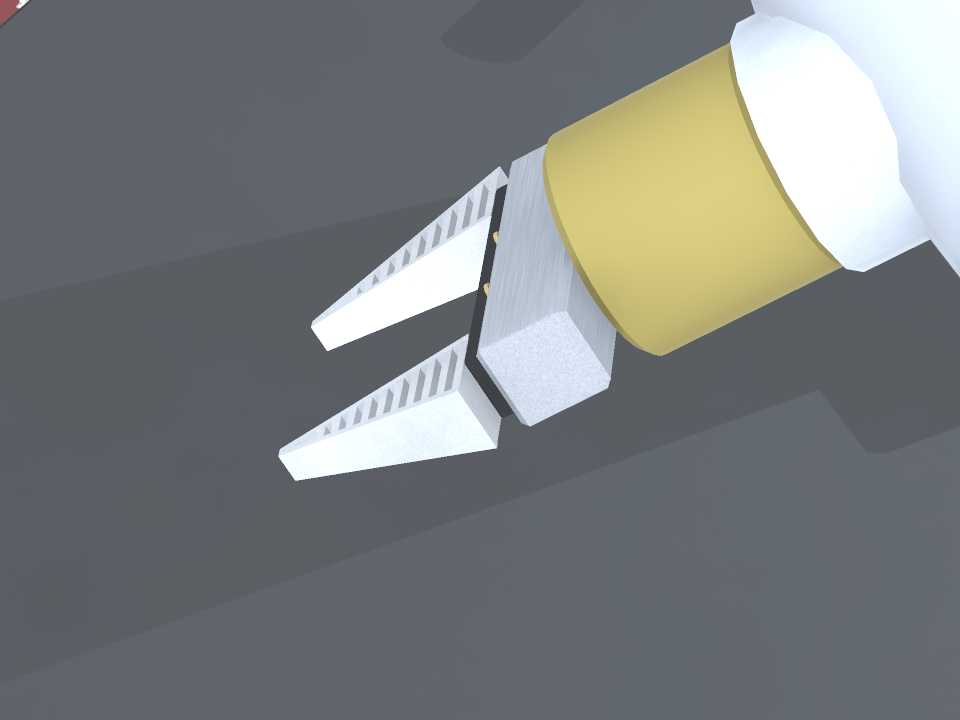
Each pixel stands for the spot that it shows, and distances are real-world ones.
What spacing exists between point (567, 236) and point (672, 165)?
0.04 metres

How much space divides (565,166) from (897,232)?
0.326 ft

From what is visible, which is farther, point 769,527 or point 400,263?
point 769,527

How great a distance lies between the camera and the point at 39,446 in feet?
5.48

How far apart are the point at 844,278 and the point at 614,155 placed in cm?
44.3

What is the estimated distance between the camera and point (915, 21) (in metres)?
1.22

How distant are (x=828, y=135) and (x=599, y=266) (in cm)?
7.9

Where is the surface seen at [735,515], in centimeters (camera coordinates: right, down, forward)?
(9.7, 5.9, 165.8)

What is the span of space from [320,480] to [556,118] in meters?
0.18

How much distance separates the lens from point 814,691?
64.13 inches

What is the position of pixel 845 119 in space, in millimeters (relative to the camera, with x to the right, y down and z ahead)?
(104, -68, 1238)

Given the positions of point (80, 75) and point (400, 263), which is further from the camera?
point (80, 75)

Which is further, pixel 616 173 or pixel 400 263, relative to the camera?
pixel 400 263

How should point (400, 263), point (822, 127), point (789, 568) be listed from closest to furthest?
point (822, 127) < point (400, 263) < point (789, 568)

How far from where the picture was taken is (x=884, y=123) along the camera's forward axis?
123.6 centimetres

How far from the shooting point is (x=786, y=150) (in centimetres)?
124.4

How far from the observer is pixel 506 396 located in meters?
1.26

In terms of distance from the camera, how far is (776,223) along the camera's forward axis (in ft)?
4.12

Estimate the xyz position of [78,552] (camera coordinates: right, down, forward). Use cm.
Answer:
(-15.2, 7.3, 165.2)

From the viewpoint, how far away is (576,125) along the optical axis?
1.29m

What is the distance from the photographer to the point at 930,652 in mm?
1635

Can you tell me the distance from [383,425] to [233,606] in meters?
0.38

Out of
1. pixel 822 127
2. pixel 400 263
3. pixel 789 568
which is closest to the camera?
pixel 822 127
